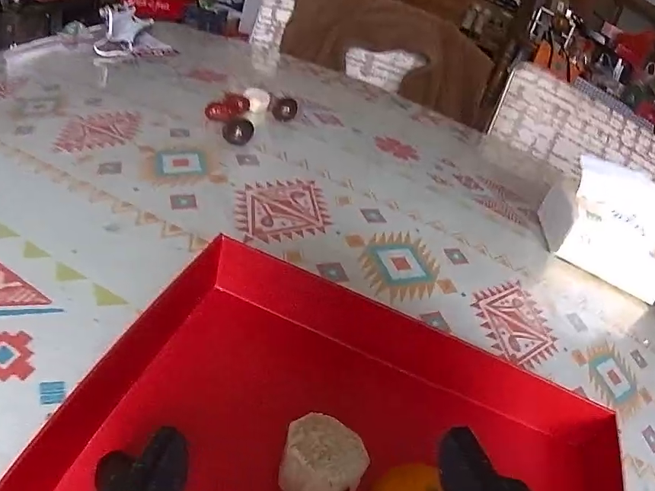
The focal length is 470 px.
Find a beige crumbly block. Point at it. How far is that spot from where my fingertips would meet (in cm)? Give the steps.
Where the fingertips would meet: at (313, 432), depth ≈ 13.1 cm
Beige crumbly block: at (326, 458), depth ≈ 16.6 cm
Forward = object depth − fingertip depth = 16.6 − 13.1 = 3.5 cm
Right of the fingertips ≈ 0.5 cm
Down from the fingertips ≈ 1.9 cm
Straight-line distance = √(forward² + right² + down²) = √(3.5² + 0.5² + 1.9²) = 4.0 cm
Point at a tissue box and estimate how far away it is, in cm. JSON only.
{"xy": [584, 235], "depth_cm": 37.2}
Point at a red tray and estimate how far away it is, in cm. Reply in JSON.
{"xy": [250, 342], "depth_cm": 22.8}
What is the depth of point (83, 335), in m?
0.207
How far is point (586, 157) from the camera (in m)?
0.380
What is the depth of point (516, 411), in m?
0.231
